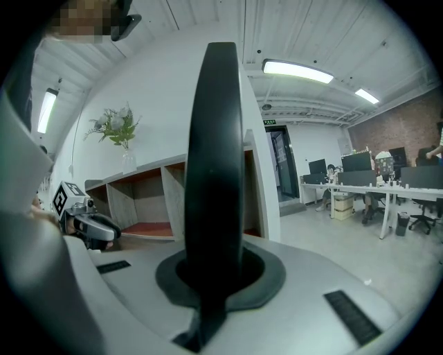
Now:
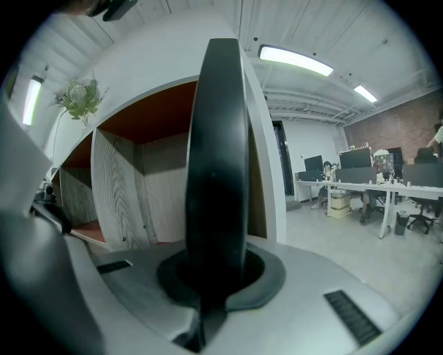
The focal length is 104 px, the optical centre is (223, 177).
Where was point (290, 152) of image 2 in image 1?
[294, 156]
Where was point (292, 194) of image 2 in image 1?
[297, 197]
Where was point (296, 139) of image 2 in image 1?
[301, 142]
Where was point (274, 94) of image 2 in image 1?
[278, 101]
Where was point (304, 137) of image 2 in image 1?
[309, 140]
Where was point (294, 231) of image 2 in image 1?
[298, 232]
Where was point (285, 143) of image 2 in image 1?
[290, 146]
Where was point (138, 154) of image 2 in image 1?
[184, 178]
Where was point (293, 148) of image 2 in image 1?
[298, 151]
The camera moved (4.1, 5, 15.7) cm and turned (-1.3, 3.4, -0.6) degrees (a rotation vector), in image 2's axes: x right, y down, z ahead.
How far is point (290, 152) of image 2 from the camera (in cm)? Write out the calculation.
In image 1: (294, 156)
Lens distortion: too large to triangulate
Estimated depth ≈ 285.9 cm
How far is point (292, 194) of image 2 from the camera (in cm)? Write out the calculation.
In image 1: (297, 197)
Lens distortion: too large to triangulate
Estimated depth ≈ 289.2 cm
